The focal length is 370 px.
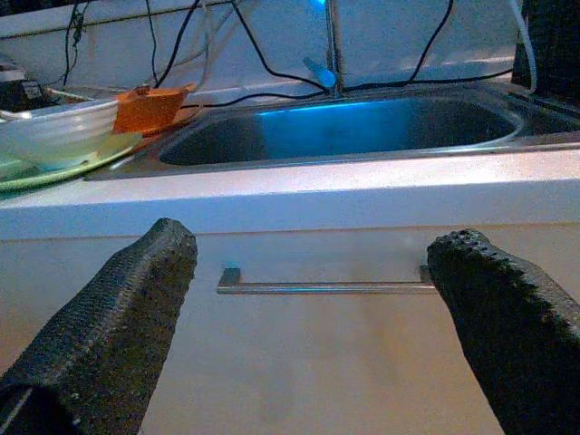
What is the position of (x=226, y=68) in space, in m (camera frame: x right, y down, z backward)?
(-0.128, -0.293, -0.744)

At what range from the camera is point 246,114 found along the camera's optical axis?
0.689 meters

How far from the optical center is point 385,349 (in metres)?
0.345

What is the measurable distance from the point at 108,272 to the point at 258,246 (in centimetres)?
23.7

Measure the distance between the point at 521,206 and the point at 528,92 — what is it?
34.8 cm

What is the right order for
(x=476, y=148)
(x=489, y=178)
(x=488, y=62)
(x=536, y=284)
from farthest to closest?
1. (x=488, y=62)
2. (x=476, y=148)
3. (x=489, y=178)
4. (x=536, y=284)

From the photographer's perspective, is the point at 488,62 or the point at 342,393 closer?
the point at 342,393

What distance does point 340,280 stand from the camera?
0.315 metres

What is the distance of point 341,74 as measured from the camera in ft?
2.355

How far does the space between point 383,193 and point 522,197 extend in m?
0.095

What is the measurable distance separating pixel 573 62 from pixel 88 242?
573 millimetres

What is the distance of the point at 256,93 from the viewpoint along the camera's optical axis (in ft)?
2.497

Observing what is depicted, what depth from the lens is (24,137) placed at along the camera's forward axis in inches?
15.50

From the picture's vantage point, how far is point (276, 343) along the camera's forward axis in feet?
1.195

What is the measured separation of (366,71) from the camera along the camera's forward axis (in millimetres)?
712

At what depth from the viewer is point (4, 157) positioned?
0.429m

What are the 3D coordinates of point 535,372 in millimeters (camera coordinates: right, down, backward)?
(45, 29, -66)

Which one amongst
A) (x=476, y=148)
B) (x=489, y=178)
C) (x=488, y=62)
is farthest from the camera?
(x=488, y=62)

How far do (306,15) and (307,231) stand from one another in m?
0.533

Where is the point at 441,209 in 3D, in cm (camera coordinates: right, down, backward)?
(11.2, -0.1, -26.6)

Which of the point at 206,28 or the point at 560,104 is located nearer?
the point at 560,104

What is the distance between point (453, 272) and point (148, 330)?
73 millimetres

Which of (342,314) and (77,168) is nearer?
(342,314)
